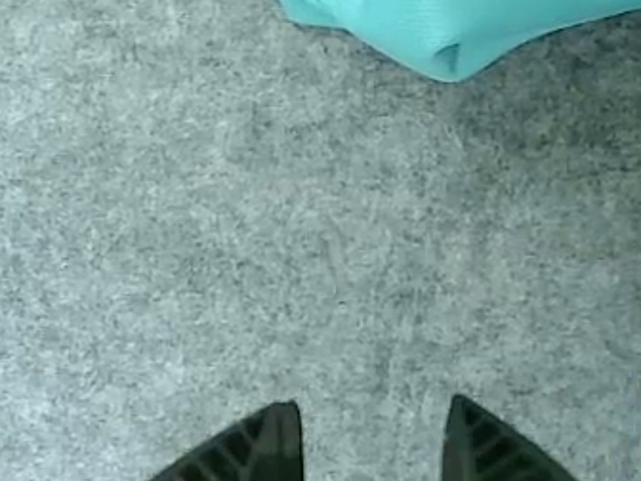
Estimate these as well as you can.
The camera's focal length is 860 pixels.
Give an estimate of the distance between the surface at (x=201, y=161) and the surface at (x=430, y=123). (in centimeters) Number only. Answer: 7.2
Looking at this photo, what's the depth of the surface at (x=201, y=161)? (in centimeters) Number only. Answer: 27.3
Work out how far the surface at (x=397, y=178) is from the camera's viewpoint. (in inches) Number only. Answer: 10.4
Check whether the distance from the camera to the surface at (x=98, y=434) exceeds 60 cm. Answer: No
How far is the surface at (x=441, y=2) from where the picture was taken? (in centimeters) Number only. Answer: 21.5
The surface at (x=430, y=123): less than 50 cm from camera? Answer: Yes
